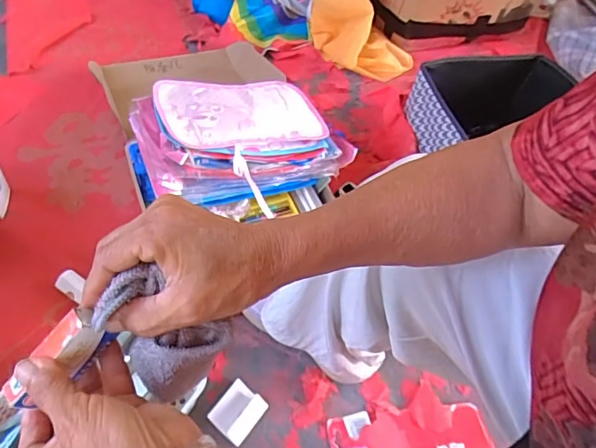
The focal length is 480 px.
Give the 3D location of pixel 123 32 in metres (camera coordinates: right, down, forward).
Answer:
(-0.451, -0.494, 1.145)

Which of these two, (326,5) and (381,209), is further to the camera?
(326,5)

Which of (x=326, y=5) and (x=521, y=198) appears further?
(x=326, y=5)

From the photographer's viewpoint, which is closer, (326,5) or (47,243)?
(47,243)

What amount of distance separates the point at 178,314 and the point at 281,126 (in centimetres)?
59.6

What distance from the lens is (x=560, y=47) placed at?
1338 millimetres

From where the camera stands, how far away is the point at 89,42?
110.1 centimetres

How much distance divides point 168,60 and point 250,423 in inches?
32.78

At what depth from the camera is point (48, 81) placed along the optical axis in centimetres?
101.5

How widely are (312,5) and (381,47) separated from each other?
0.682 feet

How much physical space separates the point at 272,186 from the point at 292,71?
0.467 metres

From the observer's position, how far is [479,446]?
759 mm

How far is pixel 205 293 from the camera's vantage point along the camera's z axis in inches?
10.23

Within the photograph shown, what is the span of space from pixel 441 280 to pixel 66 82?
0.961 metres

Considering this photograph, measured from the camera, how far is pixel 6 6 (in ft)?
3.548

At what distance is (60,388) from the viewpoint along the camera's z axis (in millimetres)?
246

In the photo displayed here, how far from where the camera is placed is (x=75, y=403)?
0.777ft

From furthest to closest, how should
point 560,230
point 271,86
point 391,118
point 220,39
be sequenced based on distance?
point 220,39 → point 391,118 → point 271,86 → point 560,230

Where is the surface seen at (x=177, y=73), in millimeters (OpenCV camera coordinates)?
(-297, -369, 1112)

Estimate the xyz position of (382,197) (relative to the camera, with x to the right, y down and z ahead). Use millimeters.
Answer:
(53, -19, 326)

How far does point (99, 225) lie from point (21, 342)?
233 mm

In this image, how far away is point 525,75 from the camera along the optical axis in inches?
42.35

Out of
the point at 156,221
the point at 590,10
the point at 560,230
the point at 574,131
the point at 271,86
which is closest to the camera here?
the point at 156,221
